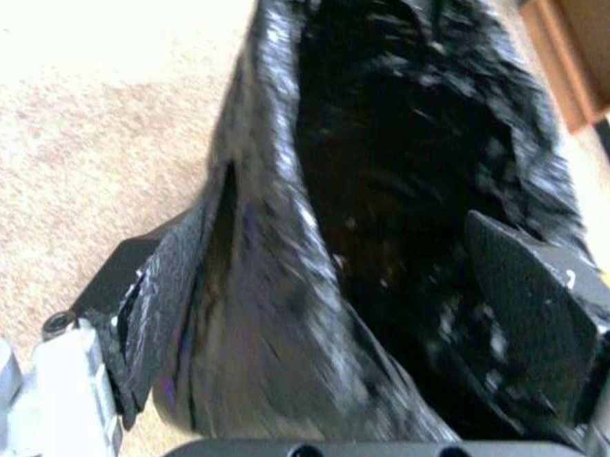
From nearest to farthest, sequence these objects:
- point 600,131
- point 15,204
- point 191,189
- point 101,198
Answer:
point 15,204, point 101,198, point 191,189, point 600,131

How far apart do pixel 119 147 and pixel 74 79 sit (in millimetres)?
67

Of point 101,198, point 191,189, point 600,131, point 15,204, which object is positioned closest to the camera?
point 15,204

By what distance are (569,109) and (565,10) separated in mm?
284

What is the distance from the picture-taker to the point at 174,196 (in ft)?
1.232

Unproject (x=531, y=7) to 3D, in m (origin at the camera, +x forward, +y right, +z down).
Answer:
(1.194, 0.822, -0.600)

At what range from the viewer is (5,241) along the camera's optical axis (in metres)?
0.288

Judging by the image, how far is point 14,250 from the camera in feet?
0.949

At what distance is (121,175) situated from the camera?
350mm

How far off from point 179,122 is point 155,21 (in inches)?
4.08

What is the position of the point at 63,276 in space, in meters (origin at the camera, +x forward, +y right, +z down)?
(0.304, -0.216, 0.033)

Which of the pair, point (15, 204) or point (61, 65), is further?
point (61, 65)

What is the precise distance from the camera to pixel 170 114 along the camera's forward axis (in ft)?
1.297

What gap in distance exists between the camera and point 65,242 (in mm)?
310

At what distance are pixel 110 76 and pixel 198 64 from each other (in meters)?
0.105

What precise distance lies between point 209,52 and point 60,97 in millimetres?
177

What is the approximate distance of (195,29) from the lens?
44.1 cm

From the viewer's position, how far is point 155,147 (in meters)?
0.377

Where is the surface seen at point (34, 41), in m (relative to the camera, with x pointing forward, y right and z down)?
(0.333, -0.268, -0.140)

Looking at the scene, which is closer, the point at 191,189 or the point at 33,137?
the point at 33,137

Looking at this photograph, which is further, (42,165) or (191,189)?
(191,189)

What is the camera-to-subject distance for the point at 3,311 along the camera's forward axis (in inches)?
10.96

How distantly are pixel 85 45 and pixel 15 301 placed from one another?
209 millimetres
